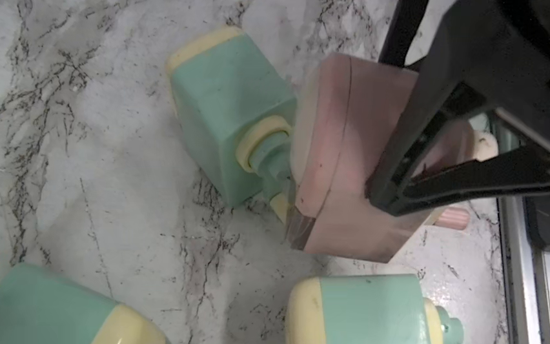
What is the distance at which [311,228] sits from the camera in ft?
0.53

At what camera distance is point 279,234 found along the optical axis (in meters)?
0.28

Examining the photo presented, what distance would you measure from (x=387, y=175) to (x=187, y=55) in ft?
0.49

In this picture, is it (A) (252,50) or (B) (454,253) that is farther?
(B) (454,253)

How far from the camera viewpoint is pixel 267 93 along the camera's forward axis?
24.1 cm

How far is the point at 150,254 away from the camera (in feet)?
0.89

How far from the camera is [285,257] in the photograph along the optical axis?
0.902ft

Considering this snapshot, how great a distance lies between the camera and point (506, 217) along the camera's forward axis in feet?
0.97

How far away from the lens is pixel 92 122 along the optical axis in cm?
31.6

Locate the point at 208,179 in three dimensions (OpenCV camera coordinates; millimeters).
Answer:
(-43, 7, 300)

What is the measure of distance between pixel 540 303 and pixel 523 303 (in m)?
0.01

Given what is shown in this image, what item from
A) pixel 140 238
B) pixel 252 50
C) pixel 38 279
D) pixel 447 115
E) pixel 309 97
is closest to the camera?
pixel 447 115

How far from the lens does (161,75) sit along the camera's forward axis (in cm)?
33.8

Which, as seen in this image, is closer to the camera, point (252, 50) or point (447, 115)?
point (447, 115)

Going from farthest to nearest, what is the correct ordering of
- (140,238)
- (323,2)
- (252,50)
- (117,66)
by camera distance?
(323,2), (117,66), (140,238), (252,50)

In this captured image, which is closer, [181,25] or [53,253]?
[53,253]

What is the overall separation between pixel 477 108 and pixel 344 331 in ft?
0.38

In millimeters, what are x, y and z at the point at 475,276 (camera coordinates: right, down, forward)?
(136, 66, 273)

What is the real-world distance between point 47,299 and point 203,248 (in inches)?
4.09

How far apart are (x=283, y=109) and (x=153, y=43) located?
0.16 m

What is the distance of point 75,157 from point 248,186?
0.384 feet

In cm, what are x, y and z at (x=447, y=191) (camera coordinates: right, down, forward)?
(5.4, 0.6, 13.1)

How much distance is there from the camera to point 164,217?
0.28 metres
